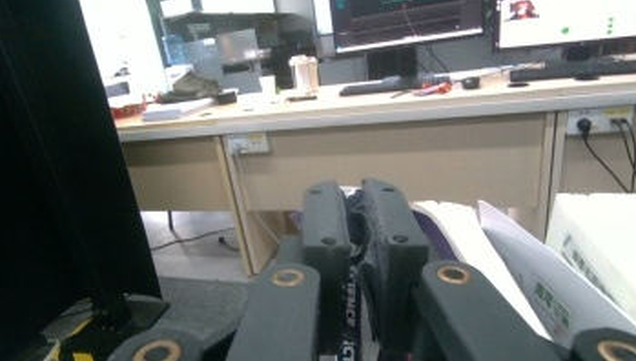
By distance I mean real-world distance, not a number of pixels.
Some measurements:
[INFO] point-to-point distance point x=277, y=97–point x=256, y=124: 0.30 metres.
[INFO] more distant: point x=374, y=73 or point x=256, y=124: Point x=374, y=73.
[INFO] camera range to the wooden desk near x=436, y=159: 1.37 metres.
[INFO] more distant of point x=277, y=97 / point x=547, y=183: Point x=277, y=97.
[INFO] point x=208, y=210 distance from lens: 1.70 metres.
